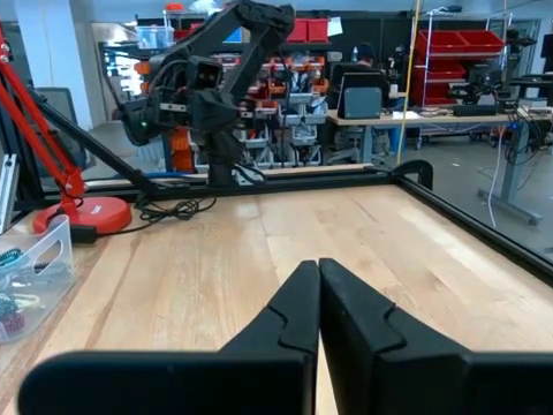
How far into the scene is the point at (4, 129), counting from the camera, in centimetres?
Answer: 64.3
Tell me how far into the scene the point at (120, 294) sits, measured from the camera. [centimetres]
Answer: 42.4
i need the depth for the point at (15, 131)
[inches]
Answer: 25.6
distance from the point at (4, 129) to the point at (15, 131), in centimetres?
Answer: 1.7
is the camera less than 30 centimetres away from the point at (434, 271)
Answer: No
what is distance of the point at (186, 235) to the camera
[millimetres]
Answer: 574
